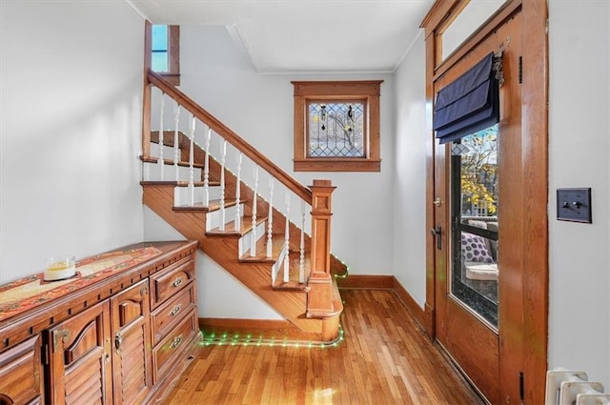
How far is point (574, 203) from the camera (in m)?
1.075
